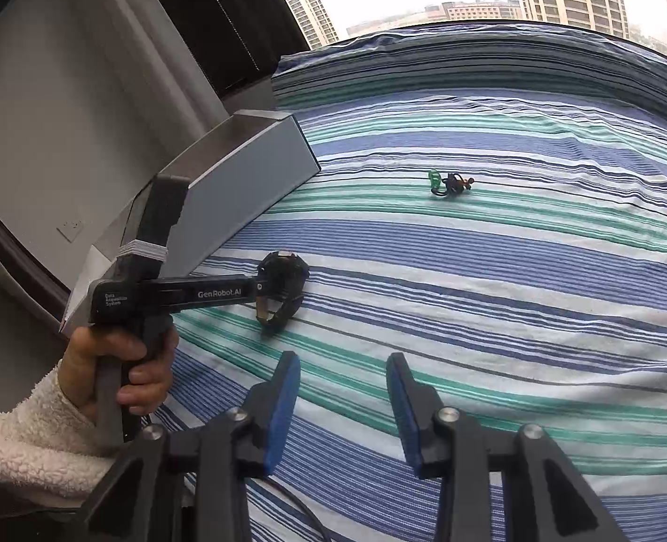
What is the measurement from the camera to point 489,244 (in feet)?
0.743

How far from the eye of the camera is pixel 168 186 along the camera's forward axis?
17.0 centimetres

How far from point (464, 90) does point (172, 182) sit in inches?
21.46

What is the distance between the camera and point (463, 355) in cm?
18.1

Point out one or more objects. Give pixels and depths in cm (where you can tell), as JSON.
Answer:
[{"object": "bed", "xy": [450, 183], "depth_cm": 27.9}, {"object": "watch", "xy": [285, 272], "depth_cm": 26.1}, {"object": "fleecy white sleeve", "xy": [26, 432]}]

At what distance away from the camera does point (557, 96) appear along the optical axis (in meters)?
0.338

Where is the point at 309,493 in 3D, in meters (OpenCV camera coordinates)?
(-0.018, 0.154, 0.157)

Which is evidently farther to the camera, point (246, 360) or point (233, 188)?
point (233, 188)

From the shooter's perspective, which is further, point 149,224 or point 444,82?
point 444,82

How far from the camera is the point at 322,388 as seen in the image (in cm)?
20.7

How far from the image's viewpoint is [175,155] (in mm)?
918

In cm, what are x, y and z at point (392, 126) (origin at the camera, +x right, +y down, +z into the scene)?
(9.6, -23.8, 42.8)

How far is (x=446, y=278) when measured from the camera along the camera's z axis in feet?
0.738

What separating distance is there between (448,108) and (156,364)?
21.02 inches

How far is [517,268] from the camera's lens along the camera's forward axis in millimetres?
202

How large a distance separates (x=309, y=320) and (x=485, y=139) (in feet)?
1.066

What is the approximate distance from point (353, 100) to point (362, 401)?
0.630 m

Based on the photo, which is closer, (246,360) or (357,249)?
(246,360)
